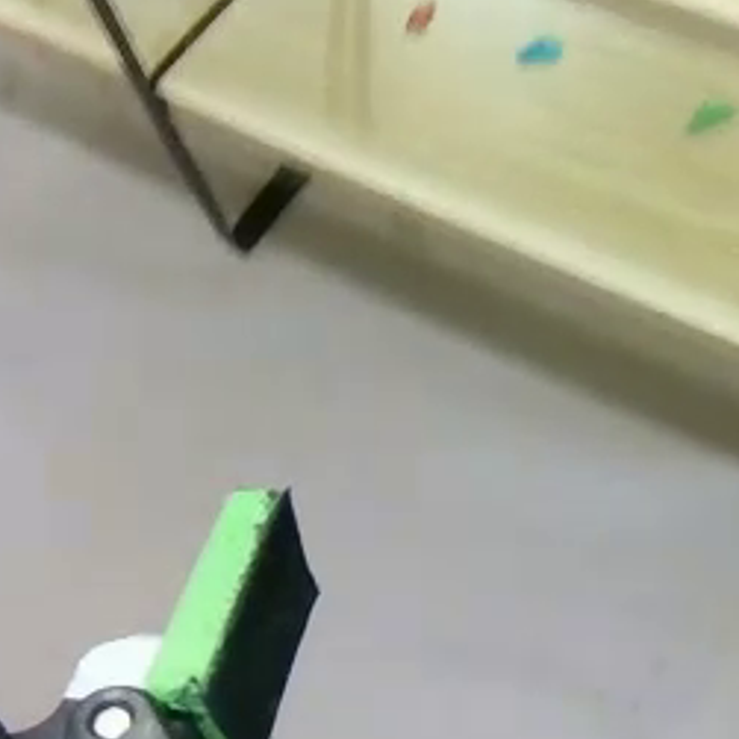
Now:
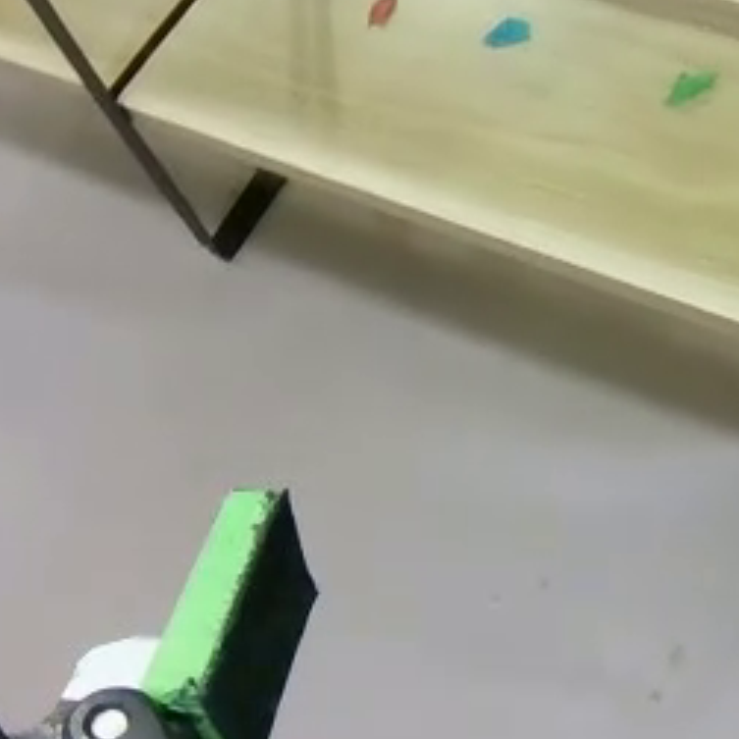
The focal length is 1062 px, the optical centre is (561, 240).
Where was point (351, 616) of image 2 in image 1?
[350, 616]
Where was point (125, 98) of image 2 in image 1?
[162, 85]
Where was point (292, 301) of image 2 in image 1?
[304, 296]
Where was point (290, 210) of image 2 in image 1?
[307, 209]
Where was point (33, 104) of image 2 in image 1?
[61, 85]
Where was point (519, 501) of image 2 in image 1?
[514, 504]
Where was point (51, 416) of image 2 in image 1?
[57, 390]
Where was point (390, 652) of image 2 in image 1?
[378, 641]
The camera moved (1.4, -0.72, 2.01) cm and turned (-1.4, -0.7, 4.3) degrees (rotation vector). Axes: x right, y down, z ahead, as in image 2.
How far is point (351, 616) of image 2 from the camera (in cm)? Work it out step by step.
Match in image 1: (350, 616)
Lens distortion: too large to triangulate
Depth by eye ≈ 53.4 cm
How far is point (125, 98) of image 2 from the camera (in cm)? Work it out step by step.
Match in image 1: (162, 85)
Lens distortion: too large to triangulate
Depth by eye ≈ 53.3 cm
